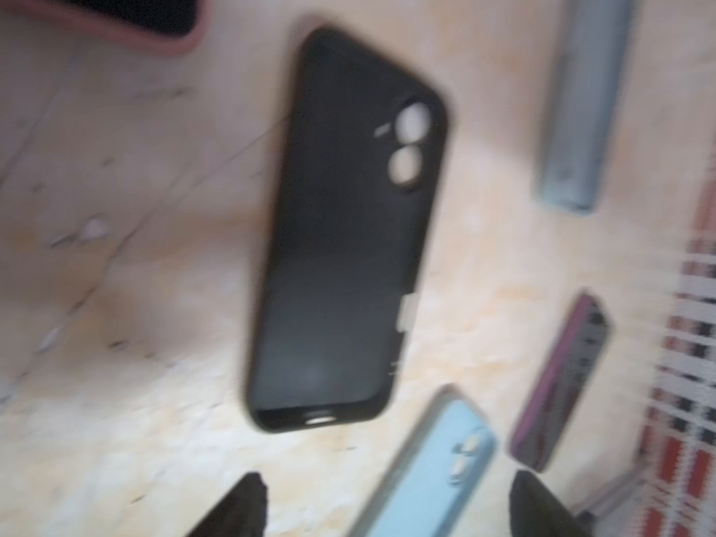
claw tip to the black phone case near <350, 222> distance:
4 inches
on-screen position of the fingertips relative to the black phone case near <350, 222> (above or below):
below
